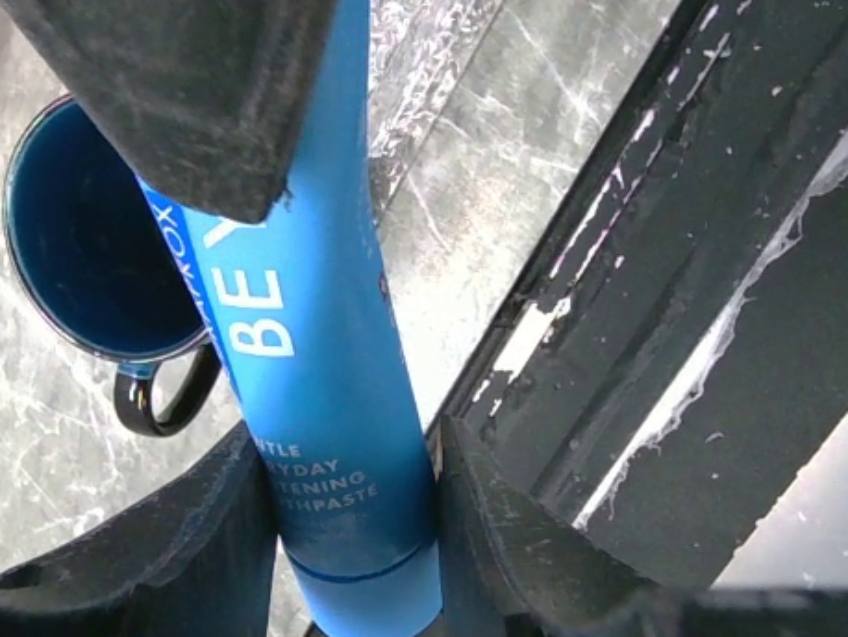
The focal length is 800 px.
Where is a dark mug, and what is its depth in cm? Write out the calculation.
Location: (86, 247)
Endpoints: (28, 126), (174, 432)
Apparent size = sqrt((174 - 28)**2 + (432 - 126)**2) = 339 px
Actual size ~ 11.4 cm
Depth = focal length * actual size / apparent size = 800 * 11.4 / 339 = 26.9 cm
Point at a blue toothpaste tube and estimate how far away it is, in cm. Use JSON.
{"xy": [282, 276], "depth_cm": 9.8}
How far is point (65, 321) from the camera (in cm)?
27.0
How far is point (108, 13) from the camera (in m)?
0.065
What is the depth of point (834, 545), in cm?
29.5
